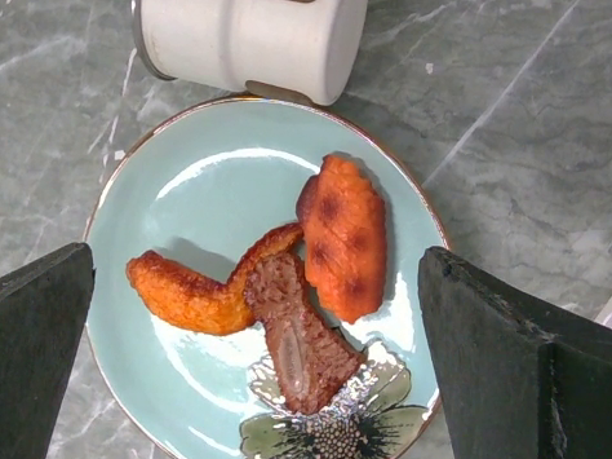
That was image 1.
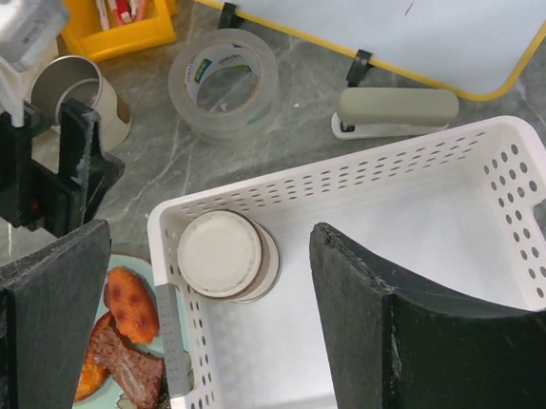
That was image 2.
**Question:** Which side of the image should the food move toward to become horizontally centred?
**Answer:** Right.

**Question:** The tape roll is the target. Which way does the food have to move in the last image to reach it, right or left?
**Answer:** Right.

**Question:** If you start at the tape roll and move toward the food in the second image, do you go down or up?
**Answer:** Down.

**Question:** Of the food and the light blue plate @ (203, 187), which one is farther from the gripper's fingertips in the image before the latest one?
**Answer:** The light blue plate.

